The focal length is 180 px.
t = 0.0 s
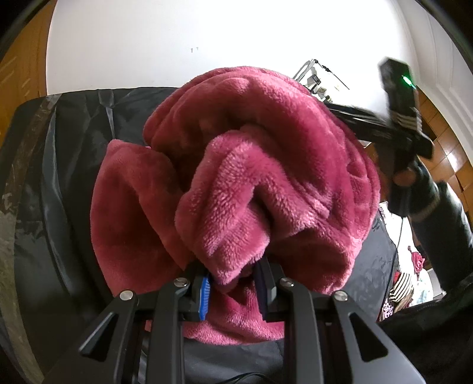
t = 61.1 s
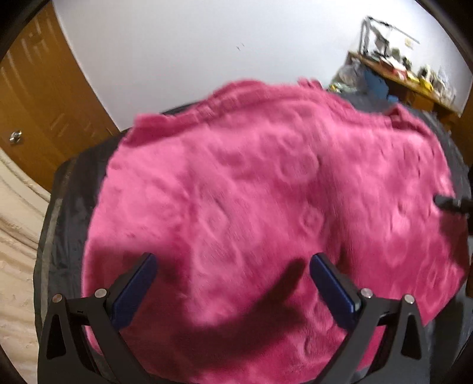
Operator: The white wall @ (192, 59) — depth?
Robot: Roughly 99.0cm.
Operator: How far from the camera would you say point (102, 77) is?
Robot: It's roughly 88.1cm from the lens.
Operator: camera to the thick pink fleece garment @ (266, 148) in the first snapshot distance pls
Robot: That's 8.8cm.
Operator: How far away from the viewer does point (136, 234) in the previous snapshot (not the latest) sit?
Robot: Depth: 11.8cm.
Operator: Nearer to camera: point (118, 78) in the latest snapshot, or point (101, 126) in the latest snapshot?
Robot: Point (118, 78) in the latest snapshot is closer to the camera.
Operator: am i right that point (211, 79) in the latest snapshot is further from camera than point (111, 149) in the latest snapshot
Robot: yes
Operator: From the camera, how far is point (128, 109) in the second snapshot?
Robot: Maybe 123.9cm.
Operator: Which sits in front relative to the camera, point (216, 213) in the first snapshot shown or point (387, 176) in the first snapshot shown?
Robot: Point (216, 213) in the first snapshot shown.
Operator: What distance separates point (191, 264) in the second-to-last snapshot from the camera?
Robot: That's 9.7cm.
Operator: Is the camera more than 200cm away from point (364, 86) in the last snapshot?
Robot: no
